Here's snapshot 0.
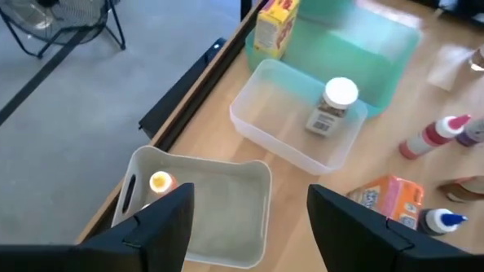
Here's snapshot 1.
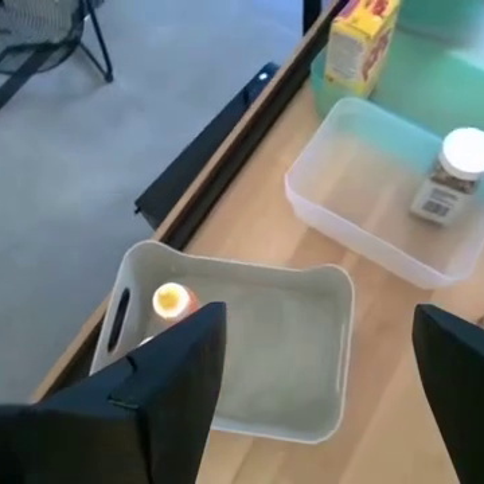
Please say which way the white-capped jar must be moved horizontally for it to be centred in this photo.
left
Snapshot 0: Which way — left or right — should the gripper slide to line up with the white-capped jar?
right
